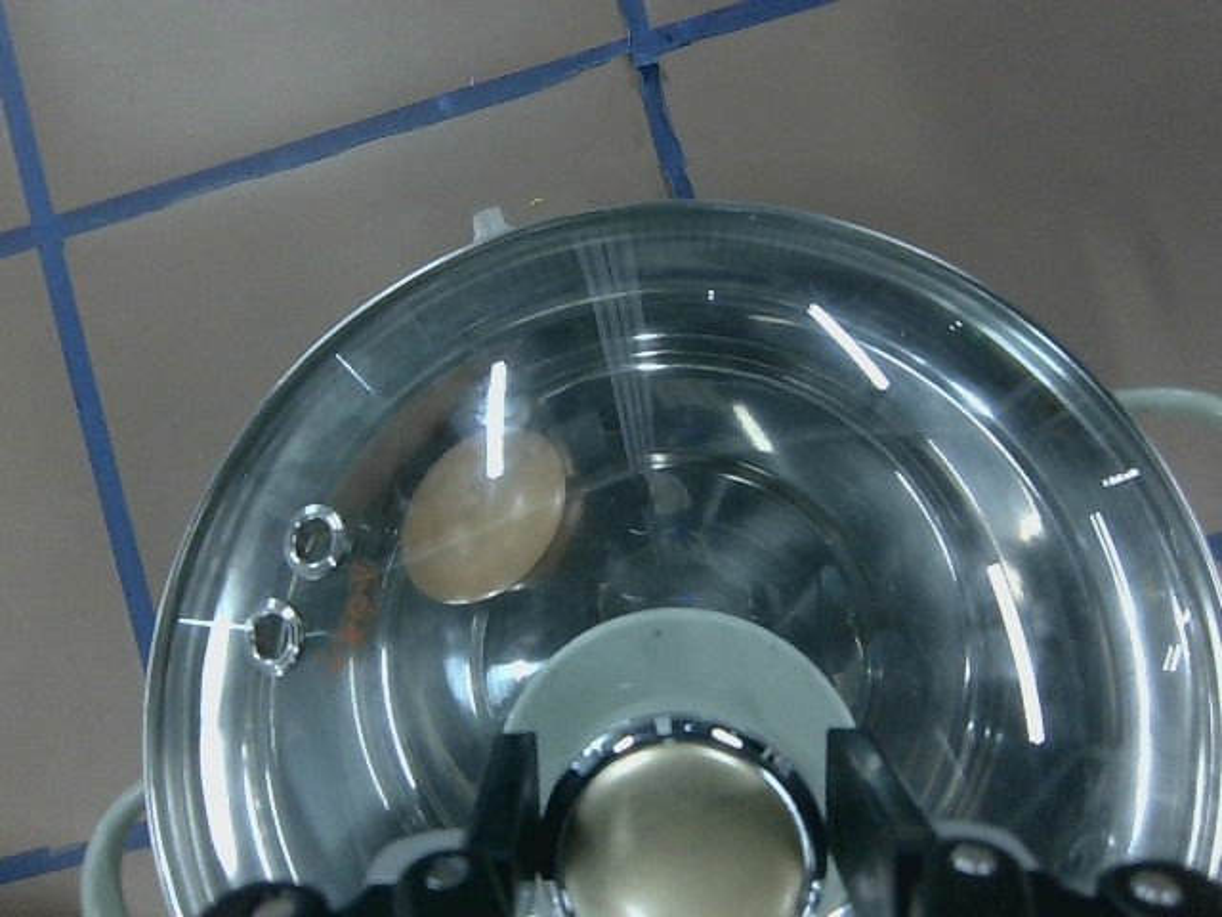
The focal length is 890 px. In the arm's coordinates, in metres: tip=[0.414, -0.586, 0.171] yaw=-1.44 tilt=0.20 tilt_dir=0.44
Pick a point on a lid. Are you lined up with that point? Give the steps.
Lid: pixel (443, 472)
Spot straight below the gripper: (680, 778)
Error right in the picture: about -0.068 m
Error up in the picture: about 0.062 m
Picture right, in the arm's axes = (cos(yaw), sin(yaw)) = (cos(-1.44), sin(-1.44)) = (0.130, -0.991)
Picture up, in the arm's axes = (-sin(yaw), cos(yaw)) = (0.991, 0.130)
Move = error right * picture right + error up * picture up = -0.068 * (0.130, -0.991) + 0.062 * (0.991, 0.130) = (0.053, 0.075) m
New position = tip + move = (0.414, -0.586) + (0.053, 0.075) = (0.467, -0.511) m
Distance to move = sqrt(0.053^2 + 0.075^2) = 0.092 m
Lined up (within 0.02 m)? 0.092 >= 0.02, so no
